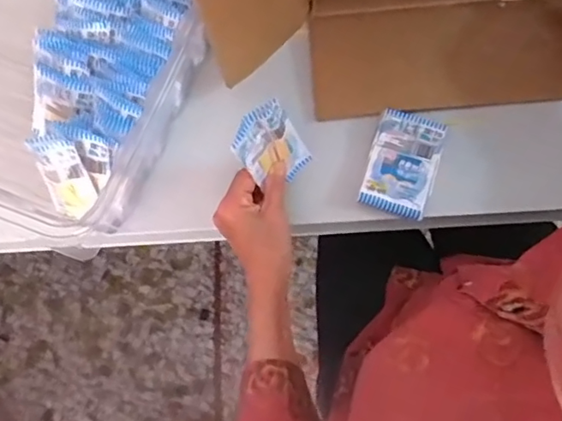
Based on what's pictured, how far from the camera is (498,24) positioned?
63.0 centimetres

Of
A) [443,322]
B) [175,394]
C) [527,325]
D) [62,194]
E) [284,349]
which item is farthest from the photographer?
[175,394]

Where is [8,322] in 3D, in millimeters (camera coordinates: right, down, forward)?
(-604, 248, 1284)

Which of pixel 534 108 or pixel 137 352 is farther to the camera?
pixel 137 352

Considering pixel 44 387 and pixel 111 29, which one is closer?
pixel 111 29

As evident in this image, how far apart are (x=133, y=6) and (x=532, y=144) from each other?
452mm

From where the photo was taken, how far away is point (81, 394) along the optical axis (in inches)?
48.05

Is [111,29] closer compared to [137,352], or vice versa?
[111,29]

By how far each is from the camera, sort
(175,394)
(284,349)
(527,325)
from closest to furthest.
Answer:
(527,325)
(284,349)
(175,394)

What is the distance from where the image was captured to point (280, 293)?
0.512 m

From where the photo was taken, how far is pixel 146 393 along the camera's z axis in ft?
3.963

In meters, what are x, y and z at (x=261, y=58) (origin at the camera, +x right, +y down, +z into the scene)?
(-0.021, -0.170, 0.639)

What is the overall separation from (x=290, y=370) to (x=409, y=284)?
0.812ft

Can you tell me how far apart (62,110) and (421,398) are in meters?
0.467

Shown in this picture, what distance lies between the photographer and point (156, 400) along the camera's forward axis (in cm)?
120.1

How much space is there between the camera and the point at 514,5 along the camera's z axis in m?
0.635

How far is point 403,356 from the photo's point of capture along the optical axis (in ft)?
1.101

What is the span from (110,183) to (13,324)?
2.909 ft

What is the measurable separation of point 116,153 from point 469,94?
1.214ft

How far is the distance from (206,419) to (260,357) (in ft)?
2.524

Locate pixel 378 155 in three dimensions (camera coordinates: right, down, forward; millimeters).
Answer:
(102, -58, 591)

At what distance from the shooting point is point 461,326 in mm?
348

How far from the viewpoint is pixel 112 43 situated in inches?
23.34
